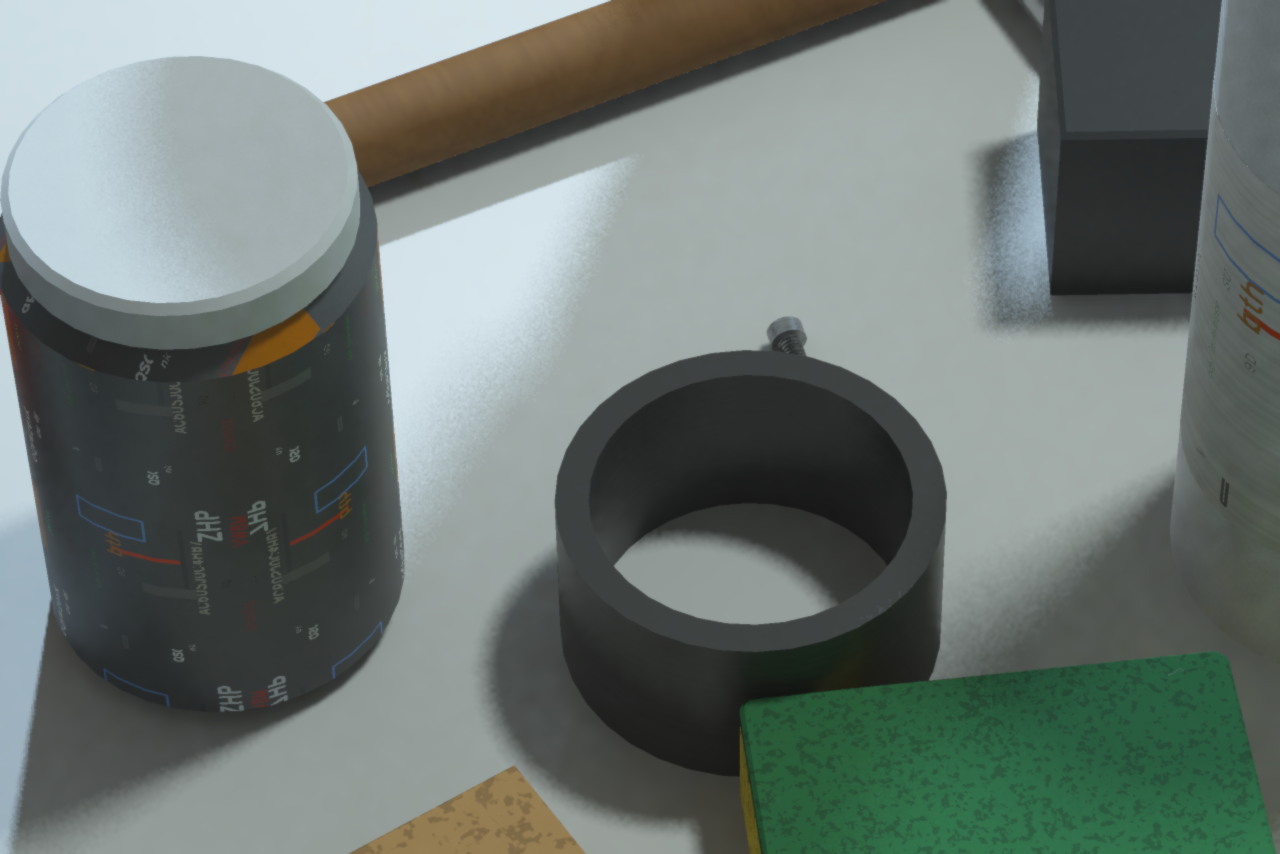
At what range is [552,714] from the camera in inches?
47.46

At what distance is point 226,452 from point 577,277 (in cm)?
18.9

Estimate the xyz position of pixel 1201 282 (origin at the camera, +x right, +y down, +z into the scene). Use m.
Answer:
(0.128, -0.033, 1.157)

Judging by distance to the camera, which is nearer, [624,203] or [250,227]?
[250,227]

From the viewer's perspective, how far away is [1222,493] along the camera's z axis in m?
1.19

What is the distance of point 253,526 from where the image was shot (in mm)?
1151

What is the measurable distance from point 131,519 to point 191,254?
0.244 ft

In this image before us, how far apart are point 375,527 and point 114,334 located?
0.10m

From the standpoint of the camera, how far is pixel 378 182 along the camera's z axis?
130.9cm

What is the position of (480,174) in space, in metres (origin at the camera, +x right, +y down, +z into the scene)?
(-0.042, -0.066, 1.321)

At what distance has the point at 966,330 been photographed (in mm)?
1283

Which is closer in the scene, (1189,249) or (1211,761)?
(1211,761)

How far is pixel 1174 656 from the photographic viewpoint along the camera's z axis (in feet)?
3.84

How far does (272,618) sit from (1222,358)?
228 millimetres

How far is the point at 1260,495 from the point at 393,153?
26.0 cm

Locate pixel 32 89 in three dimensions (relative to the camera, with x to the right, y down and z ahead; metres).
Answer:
(-0.161, -0.090, 1.344)

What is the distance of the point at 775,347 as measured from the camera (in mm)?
1275

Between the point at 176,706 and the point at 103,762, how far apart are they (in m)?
0.02

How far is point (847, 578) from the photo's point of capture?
1.23 metres

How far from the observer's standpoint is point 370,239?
113.5cm

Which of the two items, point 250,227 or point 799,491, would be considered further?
point 799,491
